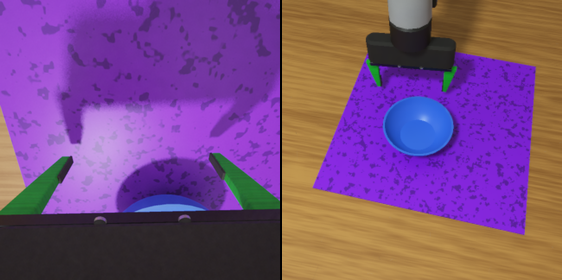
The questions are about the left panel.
How far into the scene is the surface at (95, 15), counting from the camera, in cm?
Answer: Depth: 9.7 cm.
Which is further off, the surface at (126, 74) or the surface at (64, 139)?
Answer: The surface at (64, 139) is farther.
Work out whether the surface at (206, 128) or the surface at (9, 55) is the more distant one.
Answer: The surface at (206, 128) is the farther one.
